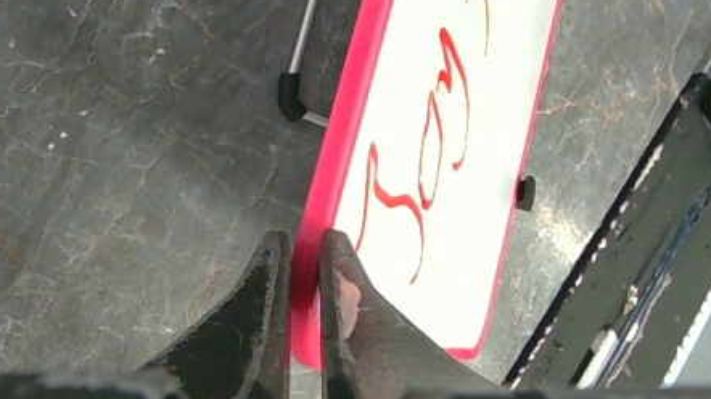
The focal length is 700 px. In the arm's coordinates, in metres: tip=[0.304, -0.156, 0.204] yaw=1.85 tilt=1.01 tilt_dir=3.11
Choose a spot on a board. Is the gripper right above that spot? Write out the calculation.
Board: pixel (447, 53)
Going straight down, the gripper lands at: (125, 223)
Gap right in the image: about 0.064 m
Gap up in the image: about 0.054 m
Image right, in the arm's axes = (cos(yaw), sin(yaw)) = (cos(1.85), sin(1.85)) = (-0.276, 0.961)
Image up, in the arm's axes = (-sin(yaw), cos(yaw)) = (-0.961, -0.276)
Move = gap right * image right + gap up * image up = 0.064 * (-0.276, 0.961) + 0.054 * (-0.961, -0.276) = (-0.070, 0.047) m
Target = tip + move = (0.304, -0.156) + (-0.070, 0.047) = (0.234, -0.109) m
Distance to move = sqrt((-0.070)^2 + 0.047^2) = 0.084 m
Lined up (within 0.02 m)? 0.084 >= 0.02, so no
